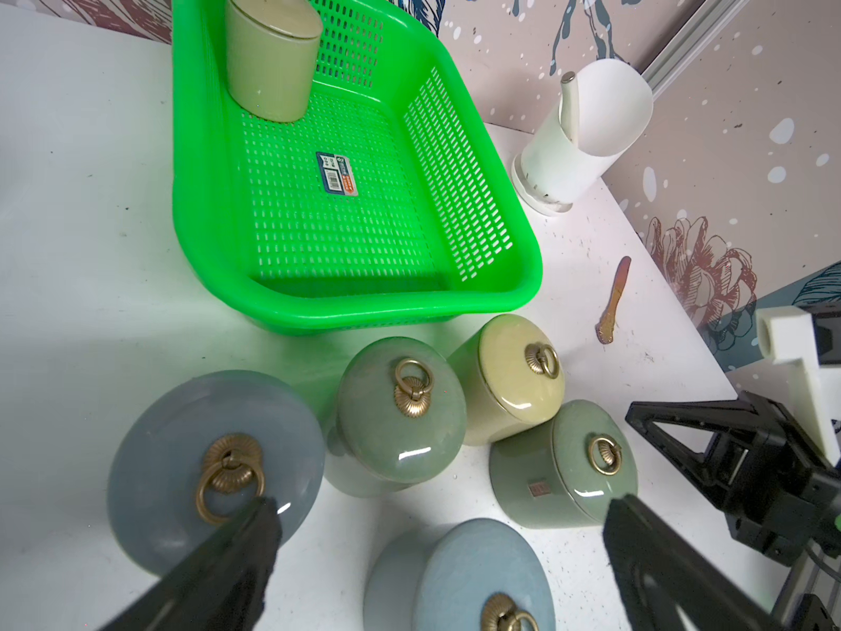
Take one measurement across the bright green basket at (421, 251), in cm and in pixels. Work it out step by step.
Physical size ≈ 26.2 cm
Edges: (174, 166), (502, 165)
Apparent size = sqrt((502 - 174)^2 + (166 - 165)^2) = 328 px
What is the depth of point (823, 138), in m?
0.524
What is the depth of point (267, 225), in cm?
30.9
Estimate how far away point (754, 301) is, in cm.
61.1
